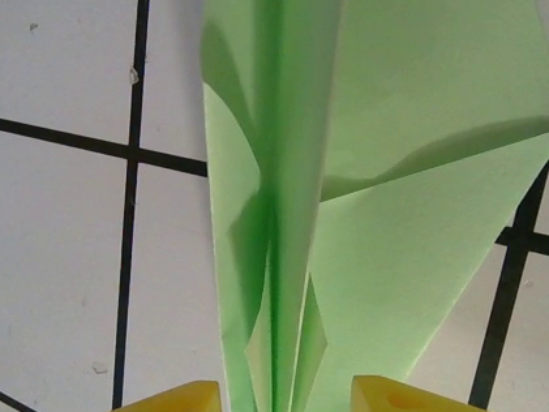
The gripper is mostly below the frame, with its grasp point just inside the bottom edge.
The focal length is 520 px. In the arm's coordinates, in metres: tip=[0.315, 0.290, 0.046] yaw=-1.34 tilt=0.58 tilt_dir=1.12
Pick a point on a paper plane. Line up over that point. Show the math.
Paper plane: at (402, 93)
Spot straight below the gripper: (342, 348)
Offset right in the picture ≈ 0.013 m
Offset up in the picture ≈ 0.057 m
Picture right, in the arm's axes = (cos(yaw), sin(yaw)) = (cos(-1.34), sin(-1.34)) = (0.229, -0.973)
Picture up, in the arm's axes = (-sin(yaw), cos(yaw)) = (0.973, 0.229)
Move = offset right * picture right + offset up * picture up = 0.013 * (0.229, -0.973) + 0.057 * (0.973, 0.229) = (0.058, 0.000) m
Goal = tip + move = (0.315, 0.290) + (0.058, 0.000) = (0.373, 0.290) m
Length of the move = sqrt(0.058^2 + 0.000^2) = 0.058 m
Lined up before the move (within 0.02 m)? 0.058 >= 0.02, so no
